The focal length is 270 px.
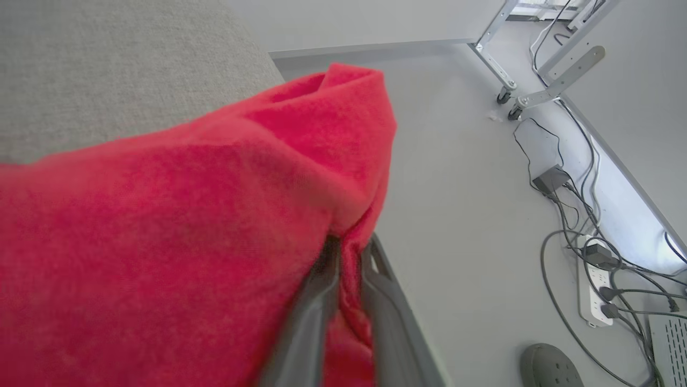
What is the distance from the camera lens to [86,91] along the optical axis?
16.2 centimetres

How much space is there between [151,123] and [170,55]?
70 millimetres

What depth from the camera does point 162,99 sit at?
17.4cm

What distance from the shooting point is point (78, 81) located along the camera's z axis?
16.4cm

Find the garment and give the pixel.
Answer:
(188, 215)

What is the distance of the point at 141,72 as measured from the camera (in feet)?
0.60

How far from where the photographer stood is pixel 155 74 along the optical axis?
0.18 m

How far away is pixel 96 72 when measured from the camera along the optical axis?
0.562ft

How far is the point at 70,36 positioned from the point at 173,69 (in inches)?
3.21

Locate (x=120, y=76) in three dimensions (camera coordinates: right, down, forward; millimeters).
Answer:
(-150, -80, 175)

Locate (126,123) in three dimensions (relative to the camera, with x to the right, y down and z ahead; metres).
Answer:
(-0.132, -0.043, 0.159)

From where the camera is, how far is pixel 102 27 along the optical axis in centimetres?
19.7

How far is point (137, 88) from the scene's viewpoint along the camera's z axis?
0.17 meters

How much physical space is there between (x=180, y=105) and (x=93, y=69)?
0.219ft

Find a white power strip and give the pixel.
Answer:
(596, 307)
